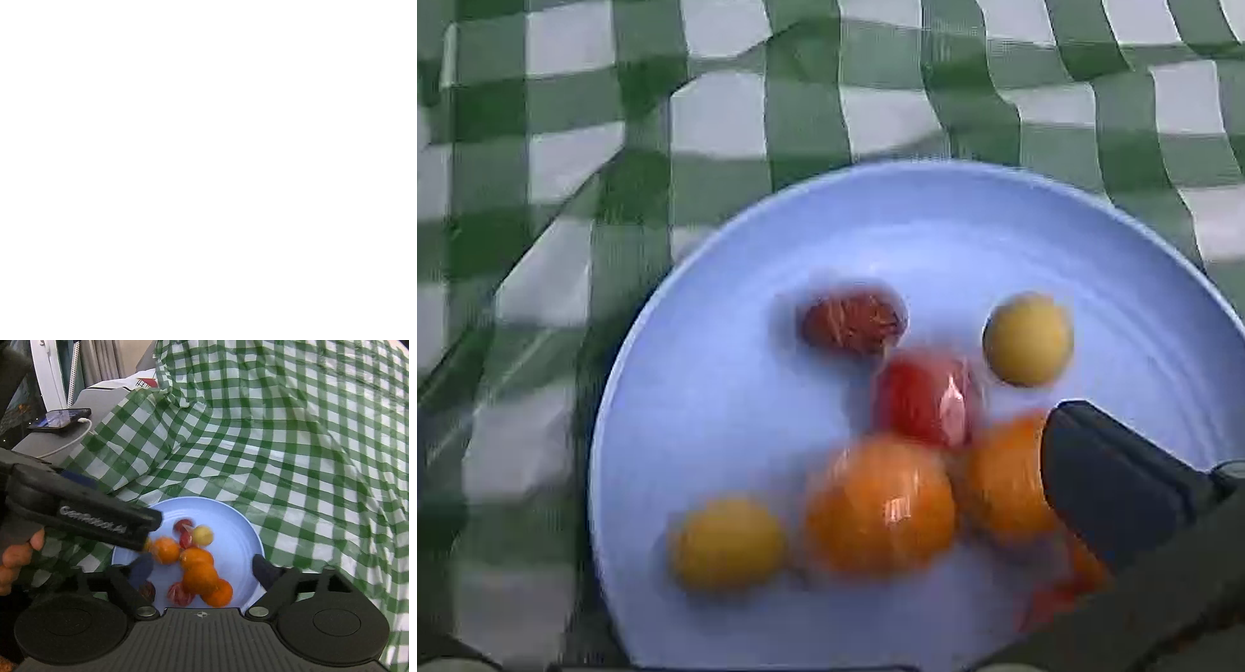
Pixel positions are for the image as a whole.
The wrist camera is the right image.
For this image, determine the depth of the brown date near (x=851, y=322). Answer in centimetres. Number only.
26.8
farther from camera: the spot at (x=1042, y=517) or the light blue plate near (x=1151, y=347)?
light blue plate near (x=1151, y=347)
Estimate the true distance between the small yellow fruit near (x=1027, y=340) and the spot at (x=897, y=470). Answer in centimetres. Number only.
5.9
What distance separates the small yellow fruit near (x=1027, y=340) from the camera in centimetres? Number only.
26.2
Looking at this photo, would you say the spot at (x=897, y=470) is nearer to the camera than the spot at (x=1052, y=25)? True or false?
True.
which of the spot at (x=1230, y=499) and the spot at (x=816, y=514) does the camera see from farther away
spot at (x=816, y=514)
